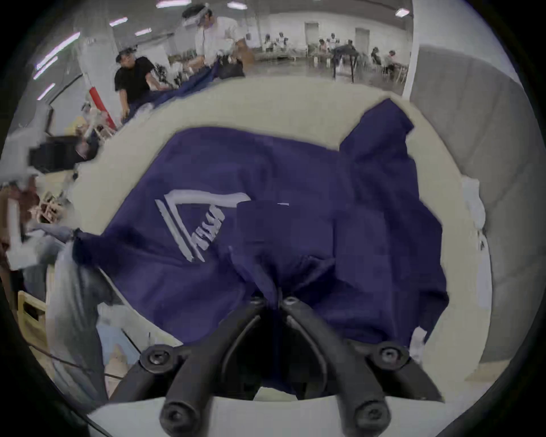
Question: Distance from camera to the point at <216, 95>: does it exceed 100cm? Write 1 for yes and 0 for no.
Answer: 0

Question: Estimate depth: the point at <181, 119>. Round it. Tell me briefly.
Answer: The point at <181, 119> is at a depth of 46cm.

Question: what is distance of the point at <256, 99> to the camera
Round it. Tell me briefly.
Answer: From the lens, the point at <256, 99> is about 46cm away.

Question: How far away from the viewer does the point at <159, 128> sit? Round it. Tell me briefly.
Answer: The camera is separated from the point at <159, 128> by 46cm.

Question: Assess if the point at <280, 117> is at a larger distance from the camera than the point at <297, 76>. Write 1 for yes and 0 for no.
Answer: 0

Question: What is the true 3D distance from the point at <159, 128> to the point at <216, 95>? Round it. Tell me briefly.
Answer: The real-world distance between the point at <159, 128> and the point at <216, 95> is approximately 29cm.

